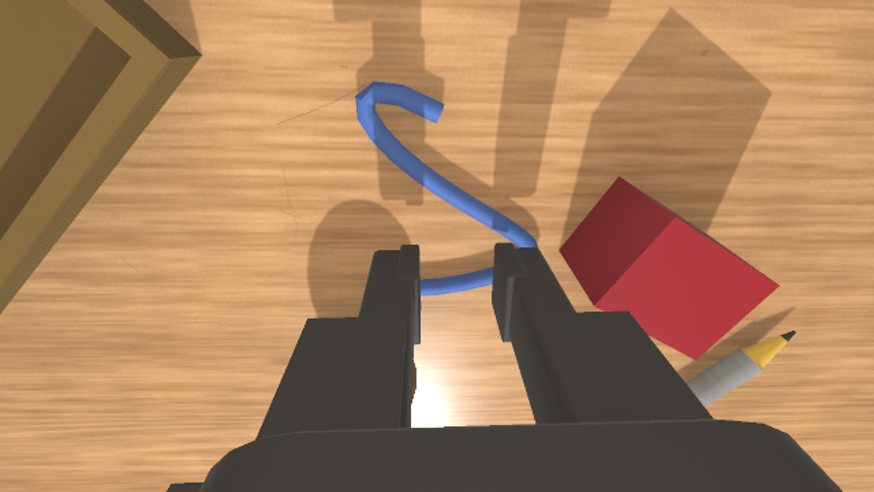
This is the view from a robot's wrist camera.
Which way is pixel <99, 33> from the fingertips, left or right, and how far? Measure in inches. left 4.1
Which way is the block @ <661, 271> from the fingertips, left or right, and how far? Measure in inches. right 2.3
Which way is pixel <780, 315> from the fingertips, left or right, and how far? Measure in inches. right 5.6
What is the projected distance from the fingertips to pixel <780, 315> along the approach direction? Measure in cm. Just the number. 2.3
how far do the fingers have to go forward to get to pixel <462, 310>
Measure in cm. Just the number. 2.2
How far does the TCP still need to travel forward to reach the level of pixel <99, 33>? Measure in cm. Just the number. 1.4
